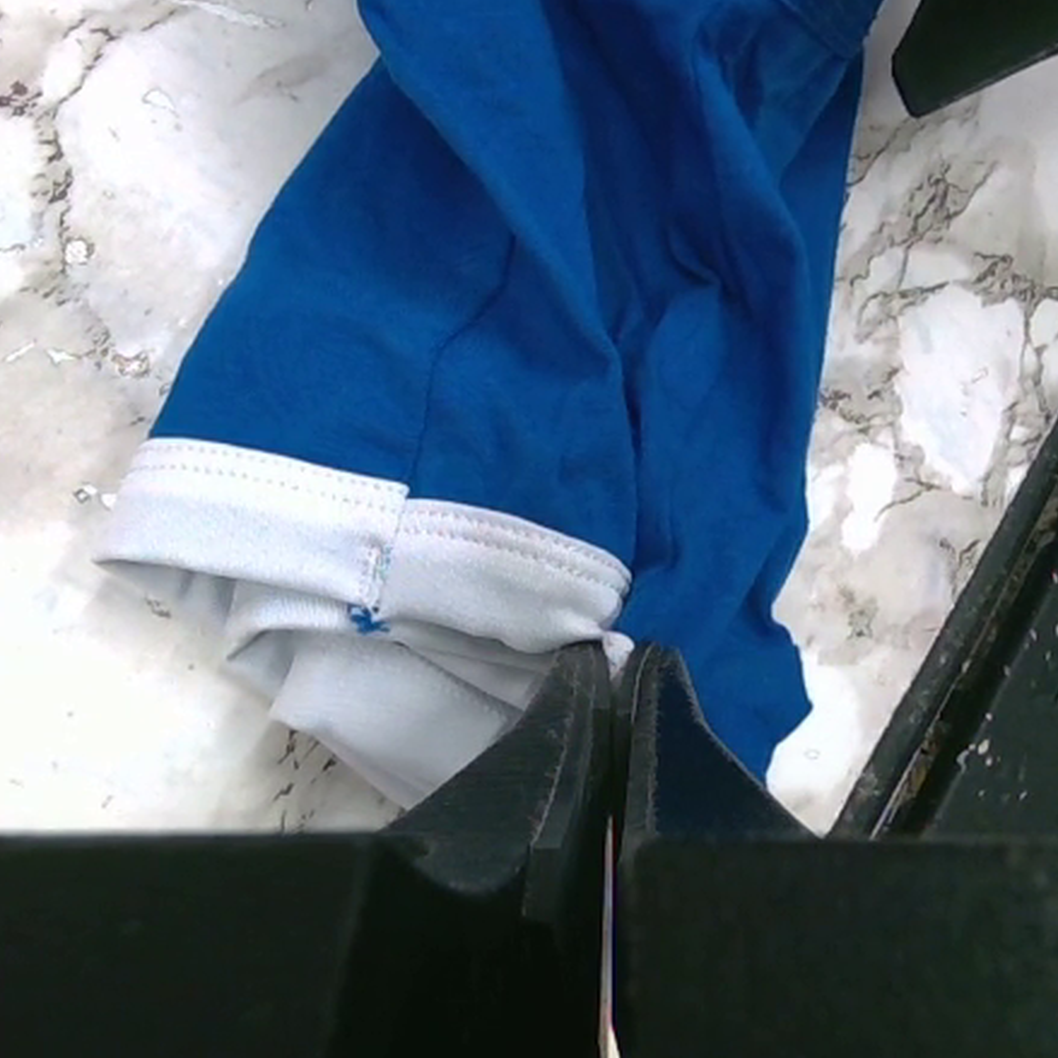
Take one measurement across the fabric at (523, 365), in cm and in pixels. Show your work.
True size ≈ 10.5 cm
Edges: (205, 327), (812, 401)
Size in pixels = √((812 − 205)² + (401 − 327)²) = 611 px
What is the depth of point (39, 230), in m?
0.159
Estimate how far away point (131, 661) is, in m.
0.155
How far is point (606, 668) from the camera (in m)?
0.130
